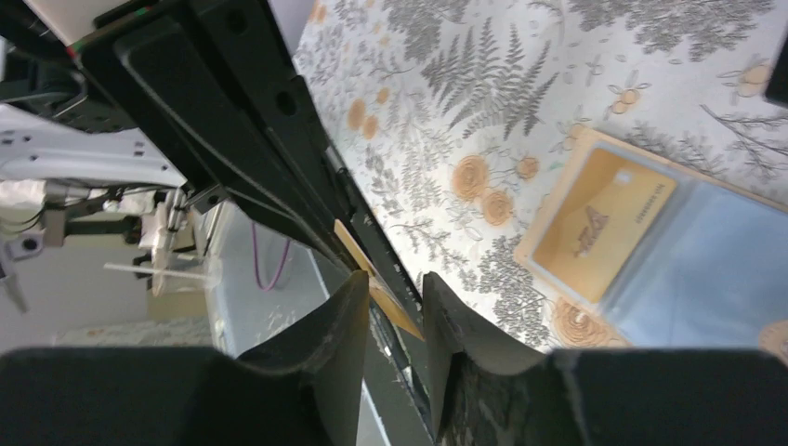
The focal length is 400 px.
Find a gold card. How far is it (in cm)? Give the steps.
Location: (619, 192)
Endpoints: (560, 279), (637, 163)
Size in the image = sqrt((637 - 560)^2 + (279 - 163)^2) = 139 px
Actual size ≈ 8.6 cm
Depth = focal length * actual size / size in the image = 400 * 8.6 / 139 = 24.7 cm
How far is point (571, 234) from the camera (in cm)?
26.6
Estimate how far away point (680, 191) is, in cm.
22.1
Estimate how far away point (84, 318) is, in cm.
191.2
